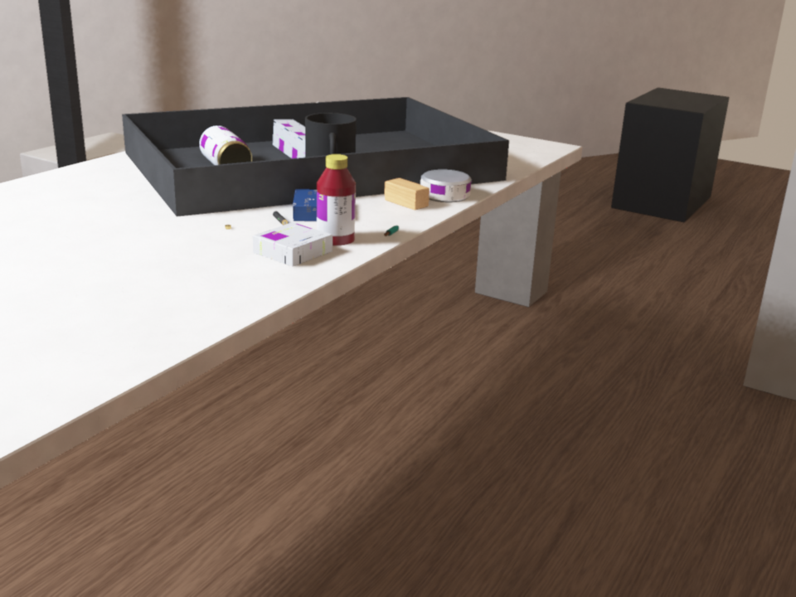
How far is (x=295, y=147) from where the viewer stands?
1666 mm

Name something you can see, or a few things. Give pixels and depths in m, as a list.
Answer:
- can [447, 185]: 1.475 m
- block [406, 194]: 1.447 m

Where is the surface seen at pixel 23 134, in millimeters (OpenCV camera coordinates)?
(-1628, -712, 3884)

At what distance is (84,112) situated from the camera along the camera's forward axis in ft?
13.03

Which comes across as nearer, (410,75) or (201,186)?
(201,186)

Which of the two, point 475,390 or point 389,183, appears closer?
point 389,183

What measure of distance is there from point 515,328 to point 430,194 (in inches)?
69.87

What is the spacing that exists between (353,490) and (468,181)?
3.521 feet

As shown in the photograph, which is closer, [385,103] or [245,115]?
[245,115]

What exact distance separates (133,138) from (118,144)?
2.08m

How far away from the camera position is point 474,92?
4.93m

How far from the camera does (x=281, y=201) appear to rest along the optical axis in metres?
1.44

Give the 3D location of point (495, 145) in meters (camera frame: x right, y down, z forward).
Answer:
(0.173, -0.272, 1.585)

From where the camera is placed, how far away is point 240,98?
4.29 meters

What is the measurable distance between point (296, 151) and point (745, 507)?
1483 mm

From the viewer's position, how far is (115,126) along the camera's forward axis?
159.84 inches

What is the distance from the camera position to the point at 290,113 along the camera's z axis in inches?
71.23

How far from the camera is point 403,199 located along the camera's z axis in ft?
4.78
